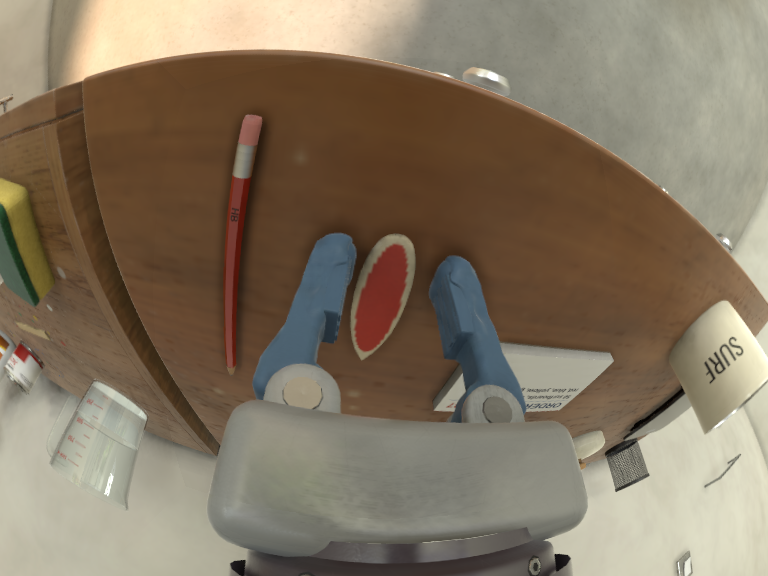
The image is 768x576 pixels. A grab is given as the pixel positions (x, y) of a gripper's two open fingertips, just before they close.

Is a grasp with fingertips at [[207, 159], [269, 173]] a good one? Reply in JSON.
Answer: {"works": false, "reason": "off_balance"}

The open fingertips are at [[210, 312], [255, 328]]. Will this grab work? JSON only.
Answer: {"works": true}

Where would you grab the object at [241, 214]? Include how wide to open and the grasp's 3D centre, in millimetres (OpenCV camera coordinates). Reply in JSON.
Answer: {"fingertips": [[206, 277], [258, 295]], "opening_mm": 30, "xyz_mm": [-77, -1, 136]}

